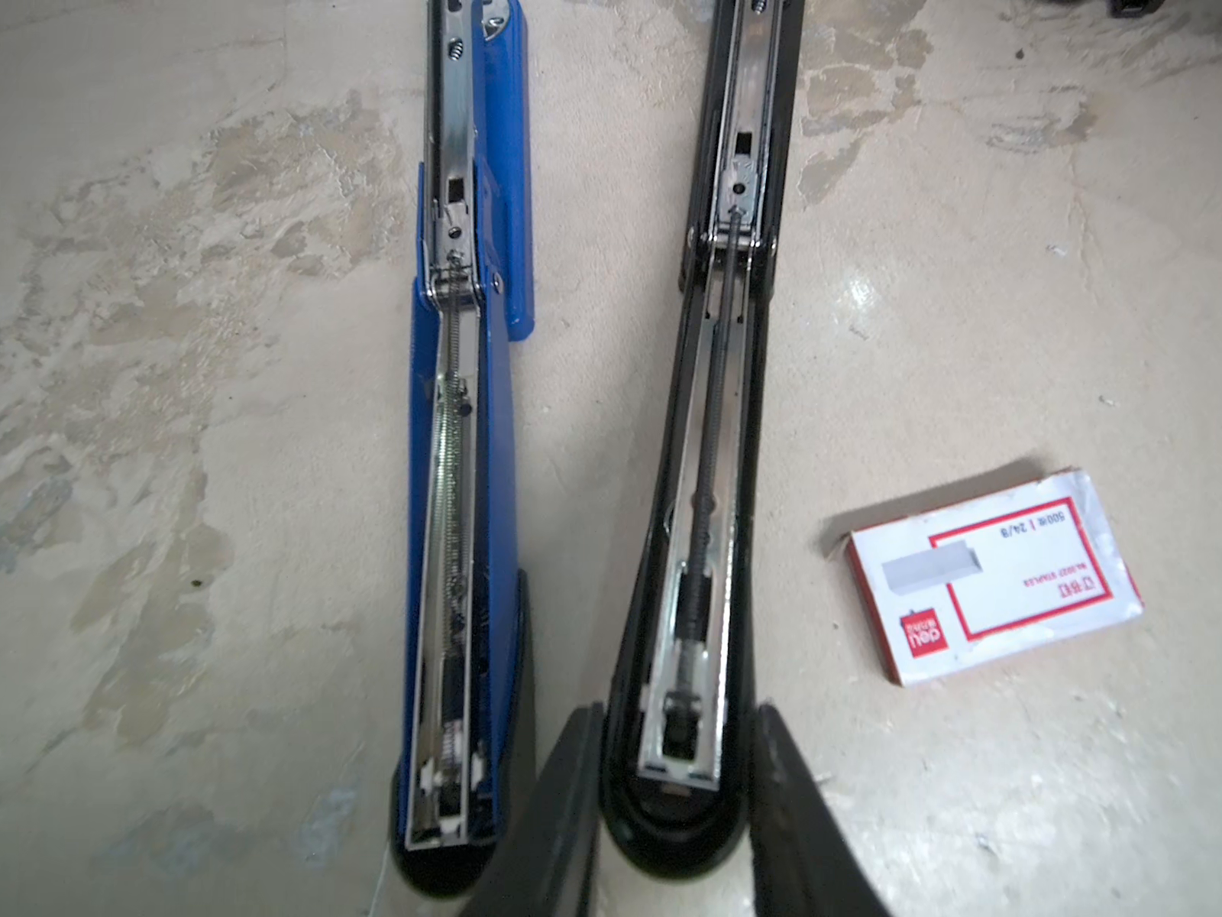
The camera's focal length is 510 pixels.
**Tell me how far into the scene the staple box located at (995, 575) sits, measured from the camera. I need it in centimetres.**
About 14.1 centimetres.

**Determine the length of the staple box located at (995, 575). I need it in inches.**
About 2.8 inches.

